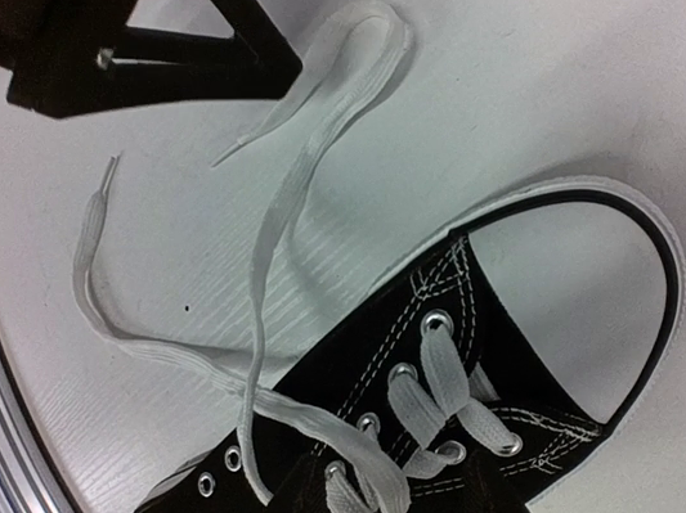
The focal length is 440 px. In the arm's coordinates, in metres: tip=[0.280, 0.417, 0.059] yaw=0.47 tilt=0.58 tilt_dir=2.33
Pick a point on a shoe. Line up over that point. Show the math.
Shoe: at (512, 342)
Going straight down, the gripper lands at: (414, 450)
Error right in the picture: about 0.024 m
Error up in the picture: about 0.028 m
Picture right, in the arm's axes = (cos(yaw), sin(yaw)) = (cos(0.47), sin(0.47)) = (0.892, 0.453)
Picture up, in the arm's axes = (-sin(yaw), cos(yaw)) = (-0.453, 0.892)
Move = error right * picture right + error up * picture up = 0.024 * (0.892, 0.453) + 0.028 * (-0.453, 0.892) = (0.009, 0.036) m
New position = tip + move = (0.280, 0.417) + (0.009, 0.036) = (0.289, 0.453) m
Distance to move = sqrt(0.009^2 + 0.036^2) = 0.037 m
Lined up to begin with (within 0.02 m)? 0.037 >= 0.02, so no
